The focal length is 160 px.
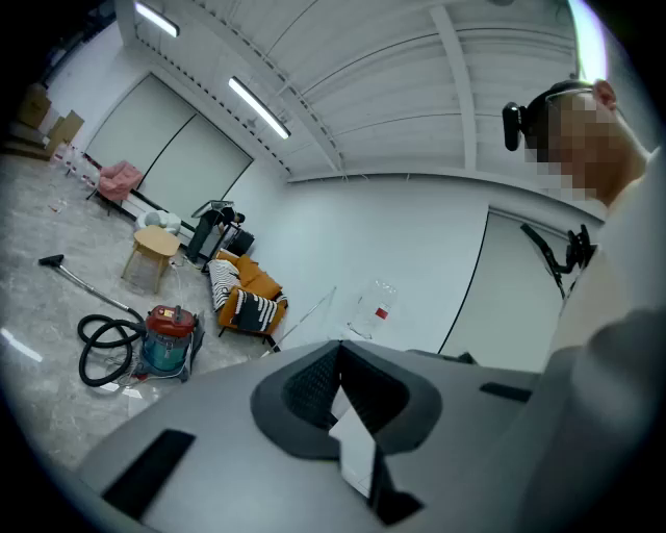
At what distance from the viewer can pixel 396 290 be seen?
1.152 metres

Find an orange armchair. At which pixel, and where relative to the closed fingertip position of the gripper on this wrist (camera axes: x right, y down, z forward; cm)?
[263, 281], offset (-97.2, 16.5, 188.5)

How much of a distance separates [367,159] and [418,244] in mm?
1570

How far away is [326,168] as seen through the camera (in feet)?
8.938

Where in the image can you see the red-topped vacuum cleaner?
(169, 337)

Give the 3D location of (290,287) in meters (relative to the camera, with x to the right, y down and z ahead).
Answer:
(-0.598, 0.300, 2.040)

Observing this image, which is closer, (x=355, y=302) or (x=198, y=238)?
(x=355, y=302)

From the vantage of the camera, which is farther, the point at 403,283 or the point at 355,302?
the point at 355,302

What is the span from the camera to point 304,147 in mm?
2453

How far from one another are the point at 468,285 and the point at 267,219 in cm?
389.1

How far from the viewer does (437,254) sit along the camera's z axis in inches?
48.77

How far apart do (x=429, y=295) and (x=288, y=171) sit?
4114 millimetres

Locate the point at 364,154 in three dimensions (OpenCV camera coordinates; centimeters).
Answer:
(42.4, -162.8, 201.4)

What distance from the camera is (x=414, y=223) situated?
148.9 centimetres

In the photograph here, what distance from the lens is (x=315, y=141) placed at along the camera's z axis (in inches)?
76.44

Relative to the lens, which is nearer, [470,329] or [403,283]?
[470,329]

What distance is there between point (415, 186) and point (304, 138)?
2014 mm

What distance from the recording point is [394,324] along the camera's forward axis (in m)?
1.195

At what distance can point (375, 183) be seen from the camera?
81.22 inches

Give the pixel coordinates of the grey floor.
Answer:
(53, 312)
